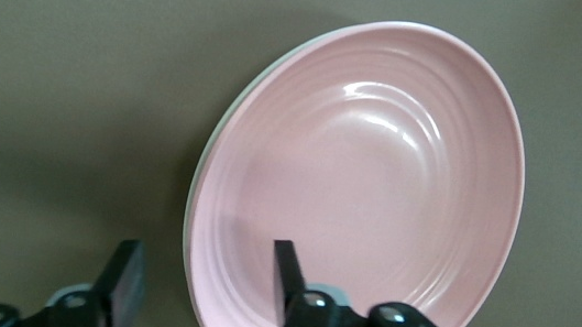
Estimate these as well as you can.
Lining the jaws up with the pink plate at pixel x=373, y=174 requires a translation of 0.09 m to the right and 0.02 m up.
